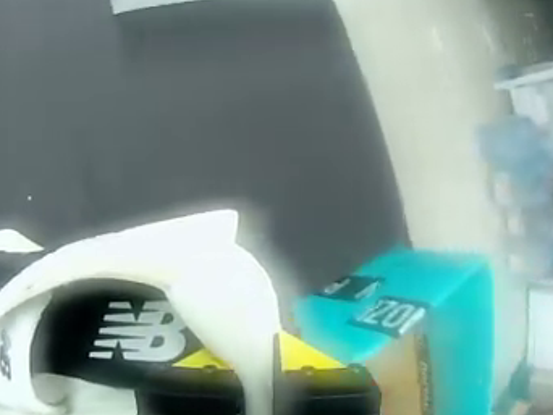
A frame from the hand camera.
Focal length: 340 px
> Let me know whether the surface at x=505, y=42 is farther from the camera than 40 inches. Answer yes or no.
yes
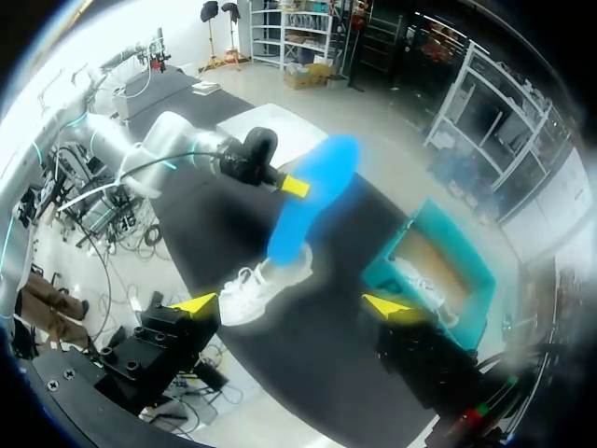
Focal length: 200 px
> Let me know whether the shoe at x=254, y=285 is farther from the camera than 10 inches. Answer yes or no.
yes
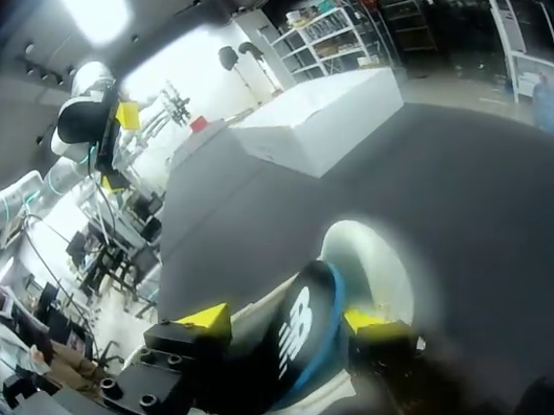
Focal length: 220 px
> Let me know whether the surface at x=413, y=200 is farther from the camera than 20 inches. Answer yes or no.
no
